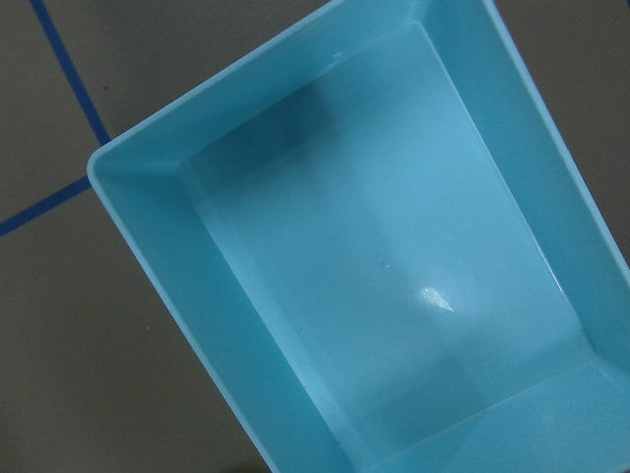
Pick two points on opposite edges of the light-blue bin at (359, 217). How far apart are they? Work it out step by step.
Physical span ≈ 24.1 cm
Edges: (222, 392), (577, 174)
Span in the image = √((577 − 222)² + (392 − 174)²) = 417 px
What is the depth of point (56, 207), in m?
0.37
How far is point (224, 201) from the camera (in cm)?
36.3
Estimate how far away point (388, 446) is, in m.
0.39
